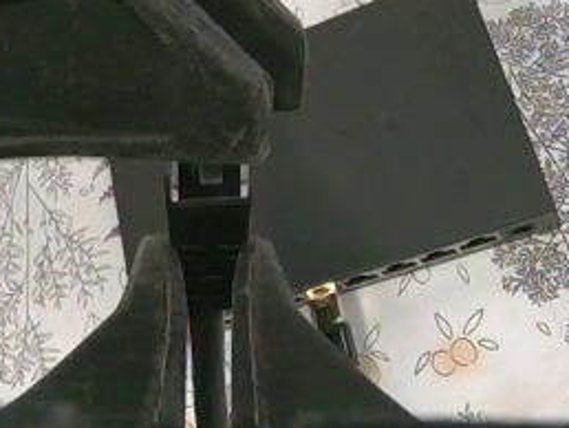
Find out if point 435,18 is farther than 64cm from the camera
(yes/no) No.
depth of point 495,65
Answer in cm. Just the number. 30.8
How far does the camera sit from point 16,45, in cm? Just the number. 11.0
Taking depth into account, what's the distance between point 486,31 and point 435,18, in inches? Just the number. 0.8
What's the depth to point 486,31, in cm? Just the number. 31.2
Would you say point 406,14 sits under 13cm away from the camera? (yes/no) No.
